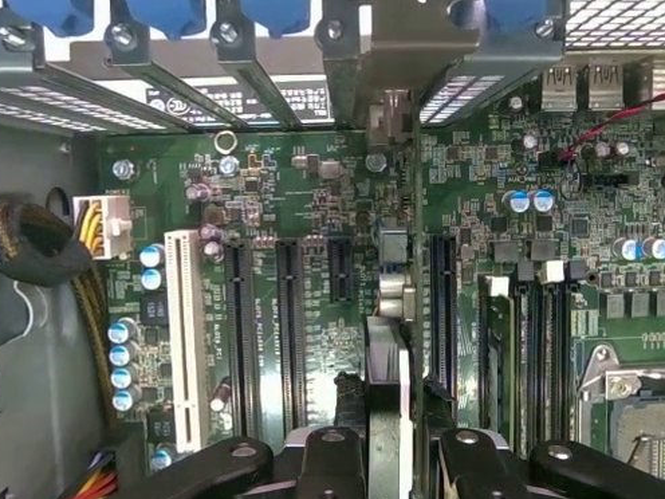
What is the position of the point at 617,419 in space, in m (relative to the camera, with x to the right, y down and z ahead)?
(0.119, 0.071, 0.215)

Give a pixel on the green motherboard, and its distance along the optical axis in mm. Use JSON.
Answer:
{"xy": [299, 184], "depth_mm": 211}

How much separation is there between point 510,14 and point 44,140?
165 millimetres

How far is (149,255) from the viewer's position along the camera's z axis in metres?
0.209

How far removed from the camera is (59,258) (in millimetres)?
167

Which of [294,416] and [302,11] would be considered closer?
[302,11]

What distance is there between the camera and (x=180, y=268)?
205mm

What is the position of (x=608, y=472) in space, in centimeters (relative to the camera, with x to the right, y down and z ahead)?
(4.8, 3.9, 8.9)

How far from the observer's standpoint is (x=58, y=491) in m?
0.195

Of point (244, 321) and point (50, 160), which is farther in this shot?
point (244, 321)

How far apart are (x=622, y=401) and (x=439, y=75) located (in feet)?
0.563

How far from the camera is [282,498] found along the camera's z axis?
95mm

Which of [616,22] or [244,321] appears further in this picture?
[244,321]

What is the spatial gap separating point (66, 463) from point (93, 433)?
0.061 ft

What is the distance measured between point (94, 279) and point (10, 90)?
0.332 feet

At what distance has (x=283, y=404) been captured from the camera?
22.0 centimetres

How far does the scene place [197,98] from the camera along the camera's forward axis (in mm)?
146

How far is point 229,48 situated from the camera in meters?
0.102

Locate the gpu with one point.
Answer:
(393, 306)
